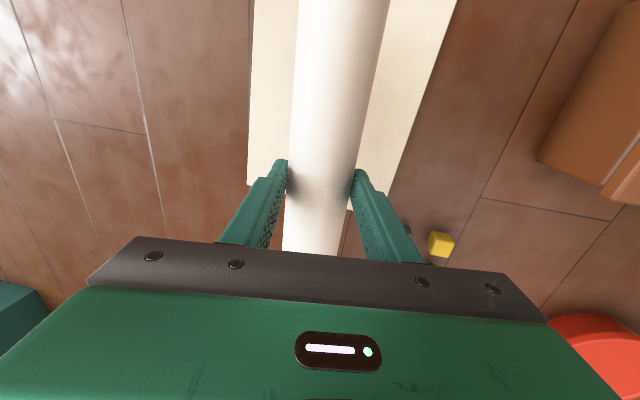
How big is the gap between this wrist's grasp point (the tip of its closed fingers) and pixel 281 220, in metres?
0.142

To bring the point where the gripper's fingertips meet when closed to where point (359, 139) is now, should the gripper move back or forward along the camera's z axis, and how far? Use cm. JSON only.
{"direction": "back", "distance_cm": 3.3}

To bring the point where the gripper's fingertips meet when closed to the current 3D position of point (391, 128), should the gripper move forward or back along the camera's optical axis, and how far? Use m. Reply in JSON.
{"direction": "forward", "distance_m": 0.043}

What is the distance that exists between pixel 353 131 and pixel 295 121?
0.137ft

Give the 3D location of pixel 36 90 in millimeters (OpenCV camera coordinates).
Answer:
(-368, -142, 304)

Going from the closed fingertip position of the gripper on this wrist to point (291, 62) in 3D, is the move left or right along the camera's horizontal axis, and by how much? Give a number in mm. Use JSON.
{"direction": "left", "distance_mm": 29}

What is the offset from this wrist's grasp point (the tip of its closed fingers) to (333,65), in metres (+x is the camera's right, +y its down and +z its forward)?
(0.008, -0.059, -0.069)

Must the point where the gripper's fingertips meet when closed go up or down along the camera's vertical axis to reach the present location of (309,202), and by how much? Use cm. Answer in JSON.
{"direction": "down", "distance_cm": 2.3}

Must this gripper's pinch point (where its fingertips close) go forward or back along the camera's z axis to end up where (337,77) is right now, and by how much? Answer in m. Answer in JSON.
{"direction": "back", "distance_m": 0.066}

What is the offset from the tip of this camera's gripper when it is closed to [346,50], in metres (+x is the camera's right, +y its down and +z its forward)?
(0.016, -0.065, -0.073)

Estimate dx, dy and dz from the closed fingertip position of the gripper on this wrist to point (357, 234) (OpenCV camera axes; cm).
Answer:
(5.2, 6.8, 11.1)

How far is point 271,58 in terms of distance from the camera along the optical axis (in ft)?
0.789

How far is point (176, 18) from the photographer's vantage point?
241mm

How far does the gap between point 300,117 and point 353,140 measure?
0.132ft

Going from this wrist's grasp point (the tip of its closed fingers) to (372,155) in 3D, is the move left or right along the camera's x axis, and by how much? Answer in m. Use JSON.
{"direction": "right", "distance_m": 0.060}

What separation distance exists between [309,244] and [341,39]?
0.148 meters

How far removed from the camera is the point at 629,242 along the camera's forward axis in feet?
0.866

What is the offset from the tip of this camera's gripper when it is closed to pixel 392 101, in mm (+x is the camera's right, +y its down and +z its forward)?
(75, -80, 32)

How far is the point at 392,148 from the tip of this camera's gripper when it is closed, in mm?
103

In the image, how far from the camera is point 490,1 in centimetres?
19.7
